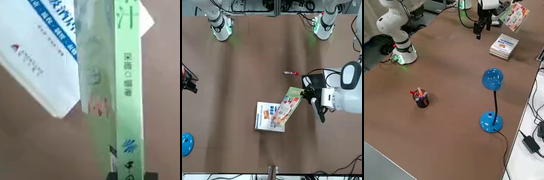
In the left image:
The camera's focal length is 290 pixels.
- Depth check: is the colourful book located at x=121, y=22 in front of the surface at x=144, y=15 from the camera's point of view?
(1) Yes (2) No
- (1) Yes
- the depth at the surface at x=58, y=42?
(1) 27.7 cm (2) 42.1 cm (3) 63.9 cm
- (2) 42.1 cm
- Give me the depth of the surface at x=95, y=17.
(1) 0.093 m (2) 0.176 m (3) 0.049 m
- (2) 0.176 m
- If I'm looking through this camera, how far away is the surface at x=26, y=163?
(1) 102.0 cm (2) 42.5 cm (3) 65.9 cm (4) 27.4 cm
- (2) 42.5 cm
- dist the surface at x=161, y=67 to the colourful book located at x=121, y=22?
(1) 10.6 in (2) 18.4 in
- (2) 18.4 in
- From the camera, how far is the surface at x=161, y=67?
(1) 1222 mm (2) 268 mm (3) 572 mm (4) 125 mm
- (3) 572 mm
